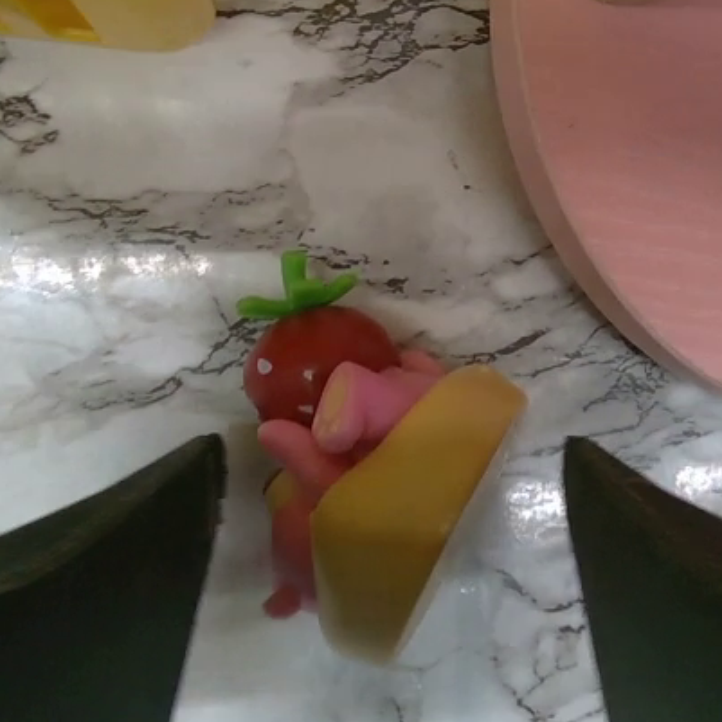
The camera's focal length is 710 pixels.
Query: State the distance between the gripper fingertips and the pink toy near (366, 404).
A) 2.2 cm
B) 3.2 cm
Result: B) 3.2 cm
